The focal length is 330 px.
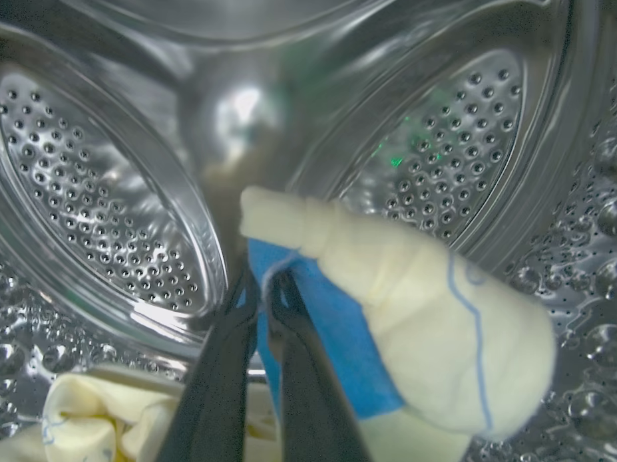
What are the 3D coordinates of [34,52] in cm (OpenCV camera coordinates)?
(-21.2, -14.1, 22.5)

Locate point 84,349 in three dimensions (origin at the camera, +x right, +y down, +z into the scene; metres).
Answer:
(-0.200, 0.107, 0.260)

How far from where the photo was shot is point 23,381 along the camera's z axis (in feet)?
0.681

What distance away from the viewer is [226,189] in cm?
29.3

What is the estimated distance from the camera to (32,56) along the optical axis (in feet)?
0.742

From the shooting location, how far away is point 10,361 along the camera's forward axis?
0.686ft

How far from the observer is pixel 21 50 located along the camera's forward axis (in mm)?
222

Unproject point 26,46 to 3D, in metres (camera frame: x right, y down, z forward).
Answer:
(-0.216, -0.144, 0.222)

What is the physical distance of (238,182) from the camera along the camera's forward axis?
0.293m

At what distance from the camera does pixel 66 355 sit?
244mm

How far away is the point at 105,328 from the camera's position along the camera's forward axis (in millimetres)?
290

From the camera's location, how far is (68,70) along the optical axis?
9.26 inches
